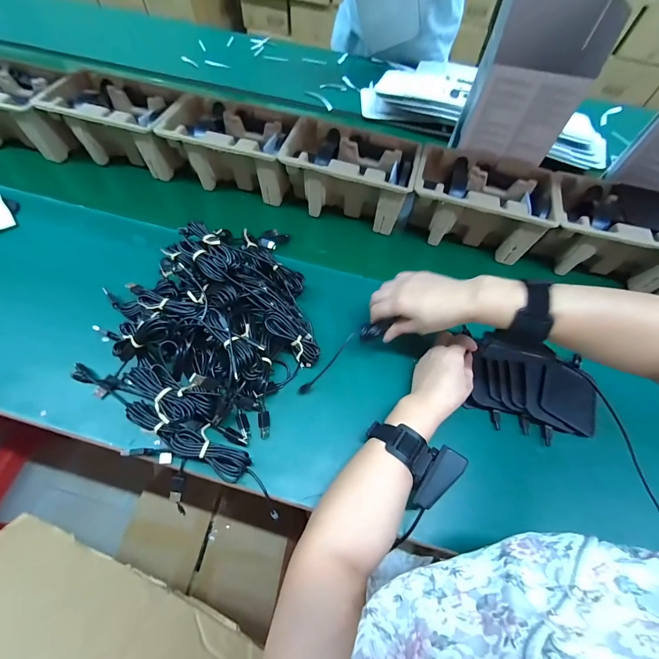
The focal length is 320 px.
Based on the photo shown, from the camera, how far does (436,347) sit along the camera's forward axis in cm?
41.5

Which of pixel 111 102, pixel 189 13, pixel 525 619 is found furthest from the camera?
pixel 189 13

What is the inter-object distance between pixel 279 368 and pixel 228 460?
0.130 meters

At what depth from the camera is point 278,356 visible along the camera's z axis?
0.443 metres

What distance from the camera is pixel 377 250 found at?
0.619 metres

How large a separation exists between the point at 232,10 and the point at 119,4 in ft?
1.873

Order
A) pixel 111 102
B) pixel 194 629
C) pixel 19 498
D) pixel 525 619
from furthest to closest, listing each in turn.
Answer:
1. pixel 19 498
2. pixel 111 102
3. pixel 194 629
4. pixel 525 619

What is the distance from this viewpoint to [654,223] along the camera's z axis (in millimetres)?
496

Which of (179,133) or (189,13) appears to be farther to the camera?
(189,13)

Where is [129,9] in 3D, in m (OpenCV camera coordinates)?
(-1.015, -1.625, 1.621)

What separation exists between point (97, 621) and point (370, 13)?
4.179 ft

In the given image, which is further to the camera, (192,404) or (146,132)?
(146,132)

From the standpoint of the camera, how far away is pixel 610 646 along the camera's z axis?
6.58 inches

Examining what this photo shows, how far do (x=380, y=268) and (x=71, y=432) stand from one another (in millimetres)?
537

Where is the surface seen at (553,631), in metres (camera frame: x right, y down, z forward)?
(0.127, 0.171, 0.181)

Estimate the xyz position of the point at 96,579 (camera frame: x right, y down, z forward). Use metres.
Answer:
(-0.265, 0.284, 0.364)

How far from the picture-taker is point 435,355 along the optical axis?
406 mm

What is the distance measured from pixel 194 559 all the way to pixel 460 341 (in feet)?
2.550

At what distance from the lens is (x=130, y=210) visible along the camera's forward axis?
71.9 cm

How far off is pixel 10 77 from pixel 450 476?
1023mm

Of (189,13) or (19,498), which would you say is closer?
(19,498)

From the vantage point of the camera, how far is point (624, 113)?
89.3cm

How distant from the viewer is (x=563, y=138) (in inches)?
28.35
